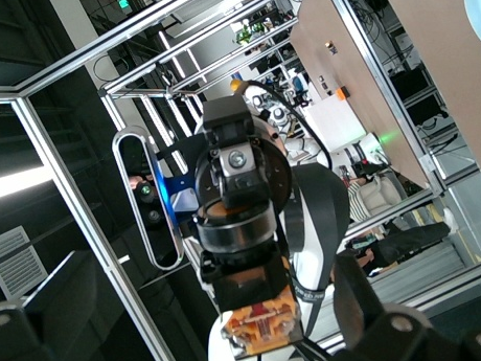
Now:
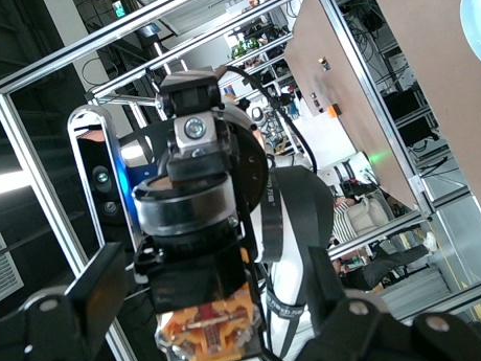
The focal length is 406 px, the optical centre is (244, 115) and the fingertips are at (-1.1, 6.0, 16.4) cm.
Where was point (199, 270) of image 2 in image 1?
[252, 278]
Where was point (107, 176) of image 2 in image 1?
[149, 188]
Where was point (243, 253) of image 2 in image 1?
[284, 261]
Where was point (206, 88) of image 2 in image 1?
[242, 122]
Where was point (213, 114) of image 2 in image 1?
[250, 144]
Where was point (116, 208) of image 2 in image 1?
[159, 216]
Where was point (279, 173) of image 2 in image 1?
[298, 171]
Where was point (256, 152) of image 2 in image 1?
[281, 162]
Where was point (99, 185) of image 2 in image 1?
[143, 197]
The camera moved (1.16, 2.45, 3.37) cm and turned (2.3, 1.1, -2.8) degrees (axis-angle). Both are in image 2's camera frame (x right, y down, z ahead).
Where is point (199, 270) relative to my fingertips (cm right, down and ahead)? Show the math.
In image 1: (252, 278)
Lens distortion: small
Corrected for the turn = (252, 278) rotated by (-2.3, -1.1, 2.8) degrees = (236, 297)
Shift in x = 236 - 199 = 37 px
Pixels from centre = 236 - 244 = -8 px
Depth = (focal length * move right - pixels from centre * move ahead) / shift = (406 * 1.16 - (-8) * 3.37) / 37 = (470.96 - (-26.96)) / 37 = 497.92 / 37 = 13.5 cm
Right of the camera = (x - centre x) * depth / focal length = (199 - 244) * 13.5 / 406 = -1.5 cm
Down from the camera = (y - centre y) * depth / focal length = (270 - 115) * 13.5 / 406 = 5.2 cm
Offset = (right, down, depth) - fingertips = (-1.5, 5.2, 13.5) - (-1.1, 6.0, 16.4) = (-0.4, -0.8, -2.9) cm
Between the fingers? maybe
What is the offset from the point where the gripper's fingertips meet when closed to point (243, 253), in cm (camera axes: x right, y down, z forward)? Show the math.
In image 1: (284, 261)
Lens distortion: small
Corrected for the turn = (284, 261) rotated by (-2.3, -1.1, 2.8) degrees = (269, 281)
Shift in y = 281 - 253 = 28 px
Pixels from centre = 281 - 115 = 166 px
Depth = (focal length * move down - pixels from centre * move ahead) / shift = (406 * 2.45 - 166 * 3.37) / 28 = (994.7 - 559.42) / 28 = 435.28 / 28 = 15.5 cm
Right of the camera = (x - centre x) * depth / focal length = (243 - 244) * 15.5 / 406 = 0.0 cm
Down from the camera = (y - centre y) * depth / focal length = (253 - 115) * 15.5 / 406 = 5.3 cm
Offset = (right, down, depth) - fingertips = (0.0, 5.3, 15.5) - (-1.1, 6.0, 16.4) = (1.1, -0.7, -0.9) cm
Between the fingers? yes
